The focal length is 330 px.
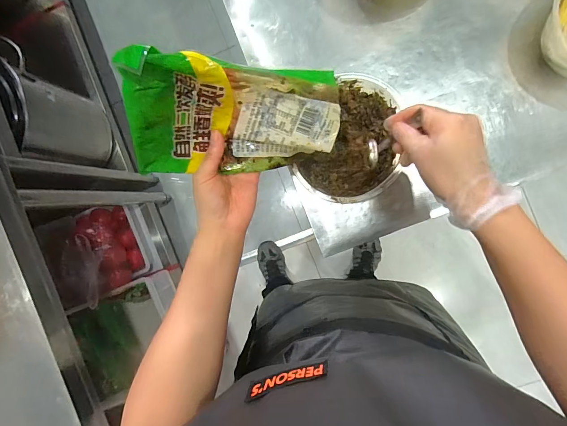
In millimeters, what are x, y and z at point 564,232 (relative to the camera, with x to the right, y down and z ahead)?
(1052, 71, 1220)

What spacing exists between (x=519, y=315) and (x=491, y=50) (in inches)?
14.58

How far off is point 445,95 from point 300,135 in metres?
0.272

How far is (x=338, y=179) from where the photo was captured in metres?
0.422

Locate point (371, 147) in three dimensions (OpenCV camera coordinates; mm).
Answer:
(108, -81, 402)

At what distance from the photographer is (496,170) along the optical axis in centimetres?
46.4

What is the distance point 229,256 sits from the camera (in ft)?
1.169

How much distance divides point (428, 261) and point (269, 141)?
1.085 meters

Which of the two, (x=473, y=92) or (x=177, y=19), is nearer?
(x=473, y=92)

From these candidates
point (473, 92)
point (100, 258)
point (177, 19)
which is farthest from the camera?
point (177, 19)

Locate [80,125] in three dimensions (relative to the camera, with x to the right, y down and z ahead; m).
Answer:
(-0.645, -0.277, 1.036)

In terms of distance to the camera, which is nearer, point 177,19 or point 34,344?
point 34,344

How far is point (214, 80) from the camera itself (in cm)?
26.9

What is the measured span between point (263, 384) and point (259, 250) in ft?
3.469

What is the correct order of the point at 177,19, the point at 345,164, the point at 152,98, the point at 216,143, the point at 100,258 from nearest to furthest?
the point at 152,98 < the point at 216,143 < the point at 345,164 < the point at 100,258 < the point at 177,19

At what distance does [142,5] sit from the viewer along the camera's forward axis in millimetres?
1368

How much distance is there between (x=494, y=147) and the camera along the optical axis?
46.4 centimetres

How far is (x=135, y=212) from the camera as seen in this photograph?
1.142 m

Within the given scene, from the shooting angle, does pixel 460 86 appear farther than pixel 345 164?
Yes

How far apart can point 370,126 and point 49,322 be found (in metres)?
0.635

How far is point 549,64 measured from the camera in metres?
0.449

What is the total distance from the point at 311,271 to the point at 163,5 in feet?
4.094

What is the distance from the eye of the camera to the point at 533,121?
1.492ft
